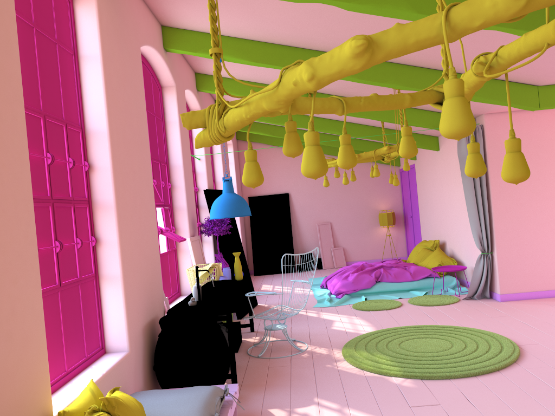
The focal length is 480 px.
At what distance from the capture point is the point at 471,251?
8.54 m

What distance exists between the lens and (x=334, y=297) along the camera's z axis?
9043 mm

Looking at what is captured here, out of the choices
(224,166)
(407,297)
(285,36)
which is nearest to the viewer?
(285,36)

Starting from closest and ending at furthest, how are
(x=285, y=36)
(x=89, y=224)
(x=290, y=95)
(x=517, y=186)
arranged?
(x=290, y=95)
(x=89, y=224)
(x=285, y=36)
(x=517, y=186)

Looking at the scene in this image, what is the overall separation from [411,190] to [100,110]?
993cm

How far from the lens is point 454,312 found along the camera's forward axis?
704cm

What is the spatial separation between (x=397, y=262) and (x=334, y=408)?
6.42 metres

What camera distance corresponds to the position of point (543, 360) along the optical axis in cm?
478

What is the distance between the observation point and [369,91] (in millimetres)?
7305

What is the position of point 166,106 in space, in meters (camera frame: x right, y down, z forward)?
(-1.49, -1.44, 6.45)

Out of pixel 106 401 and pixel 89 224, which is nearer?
pixel 106 401

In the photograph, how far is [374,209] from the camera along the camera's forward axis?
1352cm

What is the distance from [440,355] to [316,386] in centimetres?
142

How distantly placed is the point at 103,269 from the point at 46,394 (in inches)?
55.2

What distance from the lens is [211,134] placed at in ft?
7.65

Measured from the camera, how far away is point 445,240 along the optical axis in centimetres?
993

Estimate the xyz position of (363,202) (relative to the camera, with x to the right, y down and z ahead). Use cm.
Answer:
(242, -32, 1352)

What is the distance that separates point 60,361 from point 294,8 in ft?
12.3

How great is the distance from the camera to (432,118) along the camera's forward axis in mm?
7812

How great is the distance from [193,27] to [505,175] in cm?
485

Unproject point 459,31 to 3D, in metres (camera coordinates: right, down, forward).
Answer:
(0.54, -0.54, 1.41)

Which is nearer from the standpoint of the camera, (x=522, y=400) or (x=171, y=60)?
(x=522, y=400)
